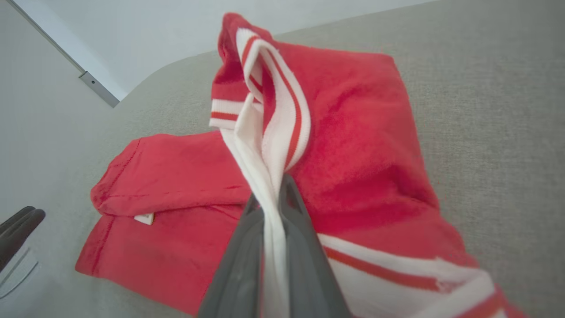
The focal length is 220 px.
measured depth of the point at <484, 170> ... 0.13 m
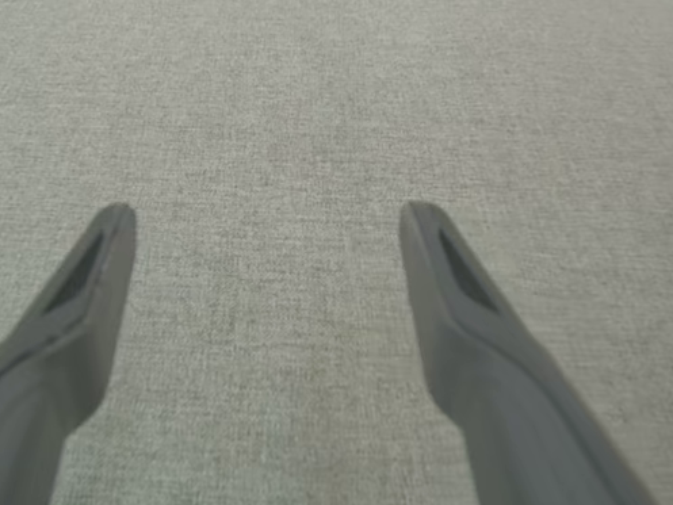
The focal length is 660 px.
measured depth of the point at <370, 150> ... 0.23 m
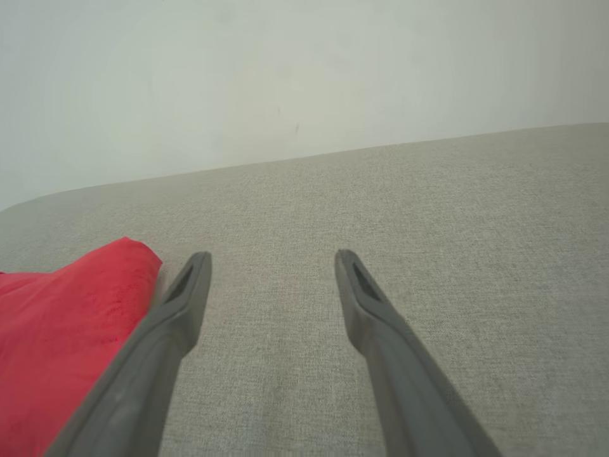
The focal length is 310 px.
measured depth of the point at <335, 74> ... 0.56 m
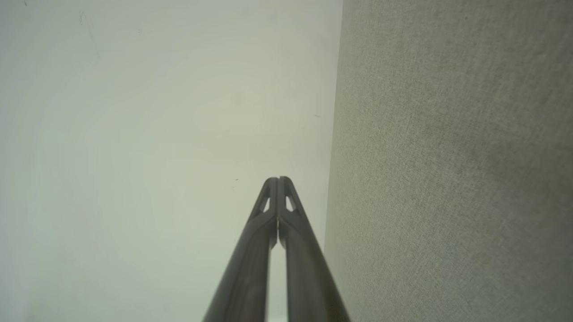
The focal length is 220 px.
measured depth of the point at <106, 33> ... 0.31 m
